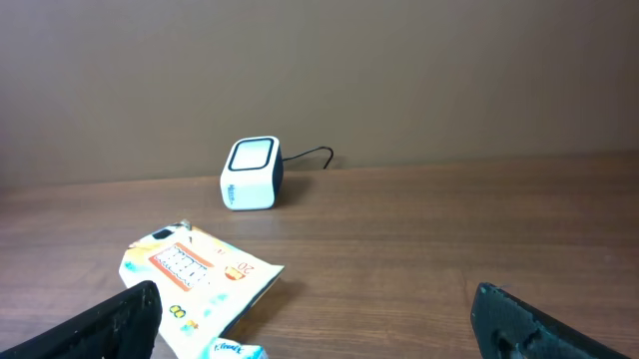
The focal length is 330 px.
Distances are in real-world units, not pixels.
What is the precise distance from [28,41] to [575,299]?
97.0 cm

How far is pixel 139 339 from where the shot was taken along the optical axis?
84mm

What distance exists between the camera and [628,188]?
436 millimetres

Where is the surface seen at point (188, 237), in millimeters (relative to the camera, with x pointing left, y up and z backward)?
(162, -76, -409)

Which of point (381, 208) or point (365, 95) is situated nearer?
point (381, 208)

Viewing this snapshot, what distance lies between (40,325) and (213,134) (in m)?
0.415

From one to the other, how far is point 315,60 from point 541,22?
14.14 inches

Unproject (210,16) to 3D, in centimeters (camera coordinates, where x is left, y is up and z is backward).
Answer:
(18.9, 28.7, -57.0)

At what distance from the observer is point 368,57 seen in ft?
1.826

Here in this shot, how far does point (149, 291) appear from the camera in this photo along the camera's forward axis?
8.9 centimetres

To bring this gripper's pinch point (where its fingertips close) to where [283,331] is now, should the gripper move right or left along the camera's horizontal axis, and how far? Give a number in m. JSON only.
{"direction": "left", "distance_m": 0.032}

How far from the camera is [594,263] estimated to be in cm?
32.8

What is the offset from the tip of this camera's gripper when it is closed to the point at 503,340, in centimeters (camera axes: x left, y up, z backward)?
(-4.7, -0.5, 1.5)

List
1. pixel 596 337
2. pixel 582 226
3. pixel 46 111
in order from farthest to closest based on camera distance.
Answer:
pixel 46 111, pixel 582 226, pixel 596 337

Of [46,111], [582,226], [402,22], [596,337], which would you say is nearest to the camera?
[596,337]

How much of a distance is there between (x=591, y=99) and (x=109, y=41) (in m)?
0.867

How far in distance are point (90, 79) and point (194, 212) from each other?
15.11 inches

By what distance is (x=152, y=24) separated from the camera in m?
0.592

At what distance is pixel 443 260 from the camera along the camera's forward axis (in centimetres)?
36.3

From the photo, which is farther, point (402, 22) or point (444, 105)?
point (444, 105)

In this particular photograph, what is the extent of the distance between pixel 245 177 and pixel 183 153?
26.4 centimetres

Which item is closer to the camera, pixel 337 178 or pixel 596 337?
pixel 596 337

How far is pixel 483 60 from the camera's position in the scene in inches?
20.82

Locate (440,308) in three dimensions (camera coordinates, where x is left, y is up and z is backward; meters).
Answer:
(-0.118, -0.124, -0.306)

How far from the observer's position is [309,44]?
0.564 meters

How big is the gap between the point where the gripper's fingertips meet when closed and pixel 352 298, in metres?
0.256

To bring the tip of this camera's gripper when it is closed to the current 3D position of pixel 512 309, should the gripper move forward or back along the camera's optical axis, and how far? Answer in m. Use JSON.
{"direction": "back", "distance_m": 0.019}
